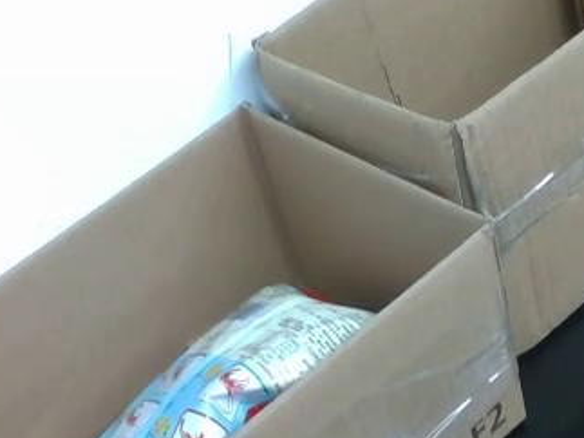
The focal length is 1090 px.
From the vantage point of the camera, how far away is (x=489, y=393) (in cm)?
58.3

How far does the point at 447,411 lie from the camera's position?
1.850 ft

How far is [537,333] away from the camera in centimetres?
65.6

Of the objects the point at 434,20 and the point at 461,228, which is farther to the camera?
the point at 434,20

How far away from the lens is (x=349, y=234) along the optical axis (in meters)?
0.669

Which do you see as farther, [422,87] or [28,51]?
[422,87]

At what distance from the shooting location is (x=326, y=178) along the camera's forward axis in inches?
25.78

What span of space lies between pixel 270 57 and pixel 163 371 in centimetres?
21.5

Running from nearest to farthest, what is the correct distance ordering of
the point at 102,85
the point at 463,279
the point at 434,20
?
the point at 463,279 < the point at 102,85 < the point at 434,20

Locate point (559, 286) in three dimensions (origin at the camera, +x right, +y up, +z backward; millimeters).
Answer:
(157, -40, -649)

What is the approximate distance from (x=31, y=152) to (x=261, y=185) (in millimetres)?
164

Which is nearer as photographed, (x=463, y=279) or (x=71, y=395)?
(x=463, y=279)

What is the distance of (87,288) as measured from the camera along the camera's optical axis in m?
0.651

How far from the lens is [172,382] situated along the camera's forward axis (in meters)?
0.611

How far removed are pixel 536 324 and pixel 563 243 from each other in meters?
0.053

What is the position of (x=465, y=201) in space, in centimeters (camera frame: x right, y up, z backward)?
(9.2, 0.9, -58.2)

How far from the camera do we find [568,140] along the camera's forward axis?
23.46 inches

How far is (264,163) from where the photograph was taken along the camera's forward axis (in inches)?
27.91

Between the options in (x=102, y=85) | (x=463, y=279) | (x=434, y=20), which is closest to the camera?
(x=463, y=279)

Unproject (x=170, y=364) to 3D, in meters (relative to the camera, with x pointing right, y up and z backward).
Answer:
(-0.074, -0.089, -0.660)

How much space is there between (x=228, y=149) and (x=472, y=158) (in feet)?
0.613

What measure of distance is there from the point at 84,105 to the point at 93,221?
67 millimetres

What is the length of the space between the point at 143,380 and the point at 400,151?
0.763 feet
